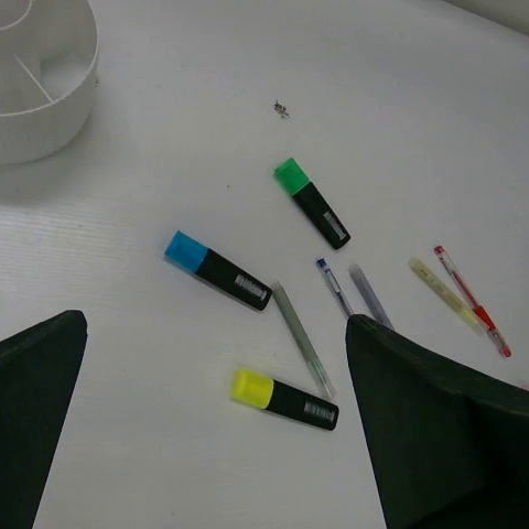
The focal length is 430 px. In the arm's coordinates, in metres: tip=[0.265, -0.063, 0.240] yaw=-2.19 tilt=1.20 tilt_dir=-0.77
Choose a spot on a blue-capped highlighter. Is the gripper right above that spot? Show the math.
Blue-capped highlighter: pixel (197, 259)
Going straight down, the gripper lands at: (125, 366)
Error right in the picture ≈ 0.053 m
Error up in the picture ≈ 0.093 m
Picture right, in the arm's axes = (cos(yaw), sin(yaw)) = (cos(-2.19), sin(-2.19)) = (-0.580, -0.814)
Picture up, in the arm's axes = (-sin(yaw), cos(yaw)) = (0.814, -0.580)
Move = error right · picture right + error up · picture up = 0.053 · (-0.580, -0.814) + 0.093 · (0.814, -0.580) = (0.045, -0.097) m
New position = tip + move = (0.265, -0.063) + (0.045, -0.097) = (0.310, -0.160) m
Length of the move = √(0.045² + (-0.097)²) = 0.107 m
Lined up (within 0.02 m)? 0.107 ≥ 0.02, so no
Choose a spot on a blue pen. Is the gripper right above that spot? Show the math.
Blue pen: pixel (333, 283)
Going straight down, the gripper lands at: (125, 366)
Error right in the picture ≈ 0.197 m
Error up in the picture ≈ 0.086 m
Picture right, in the arm's axes = (cos(yaw), sin(yaw)) = (cos(-2.19), sin(-2.19)) = (-0.580, -0.814)
Picture up, in the arm's axes = (-sin(yaw), cos(yaw)) = (0.814, -0.580)
Move = error right · picture right + error up · picture up = 0.197 · (-0.580, -0.814) + 0.086 · (0.814, -0.580) = (-0.044, -0.210) m
New position = tip + move = (0.265, -0.063) + (-0.044, -0.210) = (0.221, -0.273) m
Length of the move = √((-0.044)² + (-0.210)²) = 0.215 m
Lined up (within 0.02 m)? 0.215 ≥ 0.02, so no
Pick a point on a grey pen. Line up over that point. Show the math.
Grey pen: pixel (281, 298)
Going straight down, the gripper lands at: (125, 366)
Error right in the picture ≈ 0.139 m
Error up in the picture ≈ 0.067 m
Picture right, in the arm's axes = (cos(yaw), sin(yaw)) = (cos(-2.19), sin(-2.19)) = (-0.580, -0.814)
Picture up, in the arm's axes = (-sin(yaw), cos(yaw)) = (0.814, -0.580)
Move = error right · picture right + error up · picture up = 0.139 · (-0.580, -0.814) + 0.067 · (0.814, -0.580) = (-0.026, -0.152) m
New position = tip + move = (0.265, -0.063) + (-0.026, -0.152) = (0.239, -0.215) m
Length of the move = √((-0.026)² + (-0.152)²) = 0.154 m
Lined up already (within 0.02 m)? 0.154 ≥ 0.02, so no
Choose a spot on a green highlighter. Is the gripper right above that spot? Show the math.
Green highlighter: pixel (291, 175)
Going straight down, the gripper lands at: (125, 366)
Error right in the picture ≈ 0.147 m
Error up in the picture ≈ 0.191 m
Picture right, in the arm's axes = (cos(yaw), sin(yaw)) = (cos(-2.19), sin(-2.19)) = (-0.580, -0.814)
Picture up, in the arm's axes = (-sin(yaw), cos(yaw)) = (0.814, -0.580)
Move = error right · picture right + error up · picture up = 0.147 · (-0.580, -0.814) + 0.191 · (0.814, -0.580) = (0.070, -0.230) m
New position = tip + move = (0.265, -0.063) + (0.070, -0.230) = (0.335, -0.293) m
Length of the move = √(0.070² + (-0.230)²) = 0.240 m
Lined up (within 0.02 m)? 0.240 ≥ 0.02, so no
